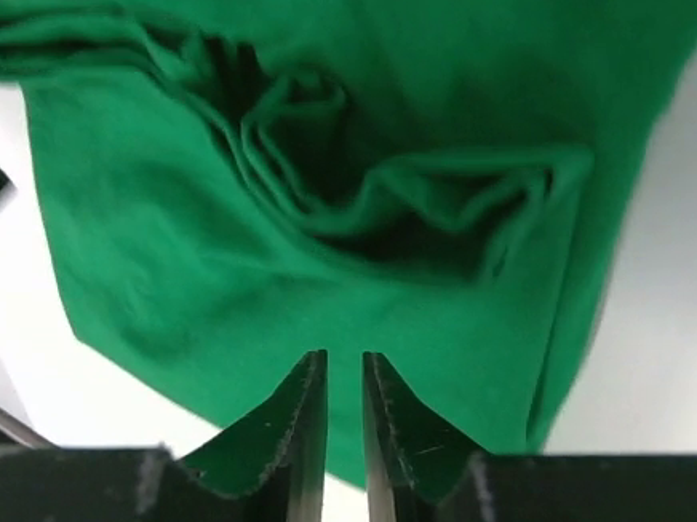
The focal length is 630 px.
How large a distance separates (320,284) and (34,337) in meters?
0.278

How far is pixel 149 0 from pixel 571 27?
11.1 cm

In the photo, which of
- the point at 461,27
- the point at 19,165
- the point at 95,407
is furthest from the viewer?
the point at 95,407

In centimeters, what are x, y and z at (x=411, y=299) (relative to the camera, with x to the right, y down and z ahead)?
(1.8, 1.1, 18.0)

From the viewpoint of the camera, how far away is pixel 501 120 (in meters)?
0.145

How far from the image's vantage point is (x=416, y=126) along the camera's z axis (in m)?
0.157

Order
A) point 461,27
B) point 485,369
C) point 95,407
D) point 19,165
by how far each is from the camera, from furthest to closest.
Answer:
point 95,407
point 19,165
point 485,369
point 461,27

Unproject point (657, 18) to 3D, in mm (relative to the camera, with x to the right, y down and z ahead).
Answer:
(59, -46, 120)

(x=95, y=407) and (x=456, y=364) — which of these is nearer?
(x=456, y=364)

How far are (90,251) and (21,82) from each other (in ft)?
0.255

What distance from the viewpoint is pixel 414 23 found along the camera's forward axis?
0.144 metres

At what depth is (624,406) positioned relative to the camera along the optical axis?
0.180 metres

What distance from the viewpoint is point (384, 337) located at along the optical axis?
7.63 inches

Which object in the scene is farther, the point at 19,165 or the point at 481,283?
the point at 19,165

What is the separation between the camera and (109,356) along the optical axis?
285 mm

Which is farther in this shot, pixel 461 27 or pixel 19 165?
pixel 19 165

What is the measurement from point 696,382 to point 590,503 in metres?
0.151

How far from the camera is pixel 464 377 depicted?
18.5 cm

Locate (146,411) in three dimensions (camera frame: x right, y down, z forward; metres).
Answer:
(-0.116, 0.086, 0.354)

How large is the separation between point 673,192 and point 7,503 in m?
0.144

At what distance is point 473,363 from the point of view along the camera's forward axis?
0.181 metres

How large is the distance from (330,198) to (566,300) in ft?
0.225

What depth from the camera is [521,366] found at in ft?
0.568
